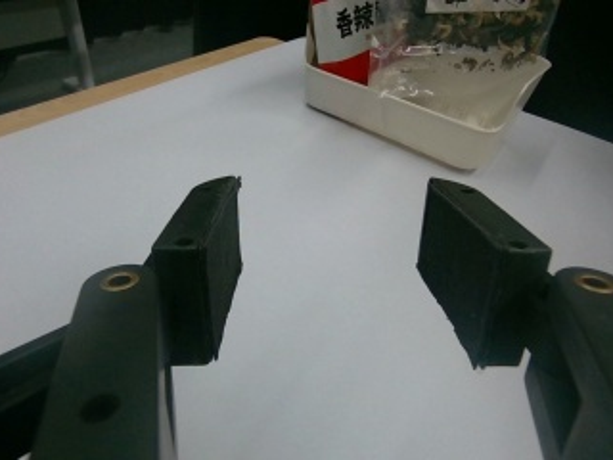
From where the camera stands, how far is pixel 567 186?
428 mm

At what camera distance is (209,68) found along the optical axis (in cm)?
53.8

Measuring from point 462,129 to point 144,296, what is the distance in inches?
14.73

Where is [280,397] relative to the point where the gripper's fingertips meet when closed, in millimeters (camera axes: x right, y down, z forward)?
(-18, 94, 113)

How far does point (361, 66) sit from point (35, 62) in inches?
82.48

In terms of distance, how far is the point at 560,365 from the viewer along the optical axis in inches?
2.86

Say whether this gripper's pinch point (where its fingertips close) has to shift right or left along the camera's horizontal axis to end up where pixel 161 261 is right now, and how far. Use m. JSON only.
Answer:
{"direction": "left", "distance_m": 0.032}

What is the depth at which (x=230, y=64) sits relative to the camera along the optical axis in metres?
0.56

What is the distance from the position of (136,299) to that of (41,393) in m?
0.02

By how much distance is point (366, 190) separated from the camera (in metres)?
0.38

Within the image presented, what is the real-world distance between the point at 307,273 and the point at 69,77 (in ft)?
6.67

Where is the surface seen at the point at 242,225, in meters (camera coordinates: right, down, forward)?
(-0.049, -0.004, 0.319)

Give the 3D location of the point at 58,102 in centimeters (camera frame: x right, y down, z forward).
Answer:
(-27.4, -14.1, 45.5)

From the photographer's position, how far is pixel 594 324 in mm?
64

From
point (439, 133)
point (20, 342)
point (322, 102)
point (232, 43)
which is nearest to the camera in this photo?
point (20, 342)

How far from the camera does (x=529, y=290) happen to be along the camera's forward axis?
82 millimetres

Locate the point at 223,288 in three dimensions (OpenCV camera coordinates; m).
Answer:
(-0.019, 0.013, 0.094)

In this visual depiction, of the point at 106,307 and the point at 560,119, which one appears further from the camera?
the point at 560,119

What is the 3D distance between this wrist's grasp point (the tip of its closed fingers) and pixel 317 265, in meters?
0.19

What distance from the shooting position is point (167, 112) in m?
0.44

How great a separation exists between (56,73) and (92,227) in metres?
2.01

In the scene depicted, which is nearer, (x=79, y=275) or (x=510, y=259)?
(x=510, y=259)

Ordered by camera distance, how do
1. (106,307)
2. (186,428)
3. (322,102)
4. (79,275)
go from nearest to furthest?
(106,307) < (186,428) < (79,275) < (322,102)

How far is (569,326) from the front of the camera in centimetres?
6.7

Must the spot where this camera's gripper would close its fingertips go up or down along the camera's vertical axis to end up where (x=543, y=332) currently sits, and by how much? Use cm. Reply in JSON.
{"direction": "down", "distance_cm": 2.4}

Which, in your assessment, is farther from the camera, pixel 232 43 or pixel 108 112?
pixel 232 43

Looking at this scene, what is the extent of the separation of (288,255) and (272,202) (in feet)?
0.21
